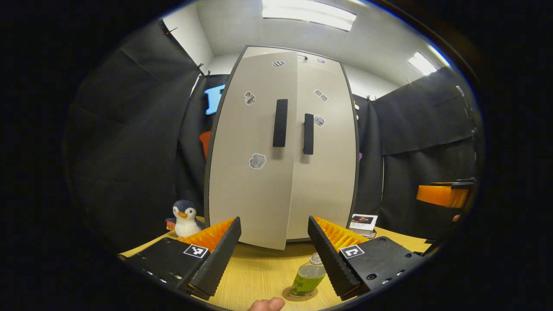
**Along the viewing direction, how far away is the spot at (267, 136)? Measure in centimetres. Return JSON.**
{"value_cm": 36.5}

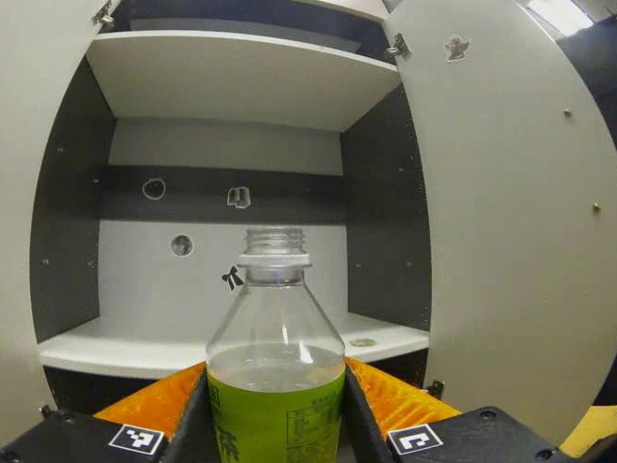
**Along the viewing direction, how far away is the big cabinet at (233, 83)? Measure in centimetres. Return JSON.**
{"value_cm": 42.0}

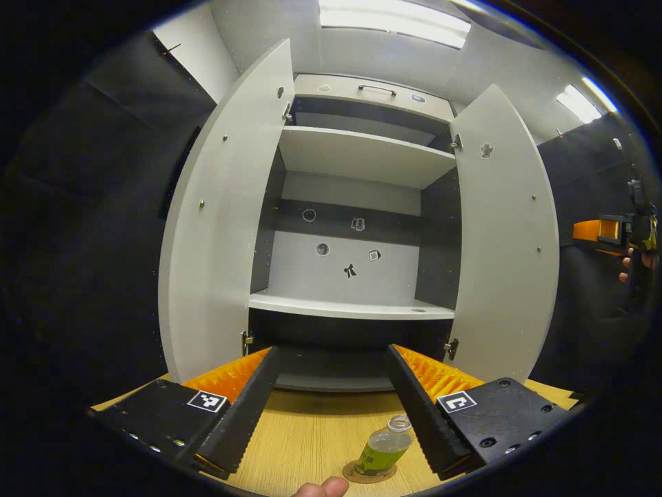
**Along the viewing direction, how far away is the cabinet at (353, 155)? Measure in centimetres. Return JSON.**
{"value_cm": 55.9}

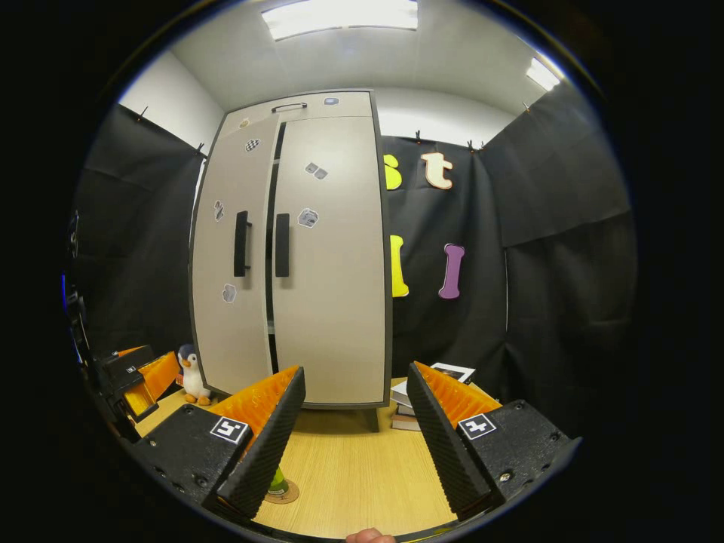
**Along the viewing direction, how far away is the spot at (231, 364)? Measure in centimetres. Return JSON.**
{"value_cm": 38.1}

